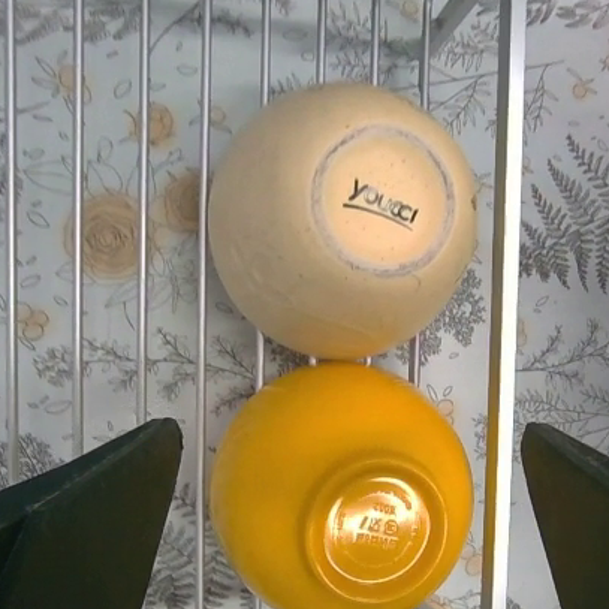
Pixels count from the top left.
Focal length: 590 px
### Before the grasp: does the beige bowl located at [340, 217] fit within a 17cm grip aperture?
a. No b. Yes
b.

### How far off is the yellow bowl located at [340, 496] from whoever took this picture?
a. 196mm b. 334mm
a.

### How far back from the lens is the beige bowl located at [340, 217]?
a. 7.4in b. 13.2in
a.

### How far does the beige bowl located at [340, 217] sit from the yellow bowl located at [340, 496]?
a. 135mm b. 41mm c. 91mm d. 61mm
c.

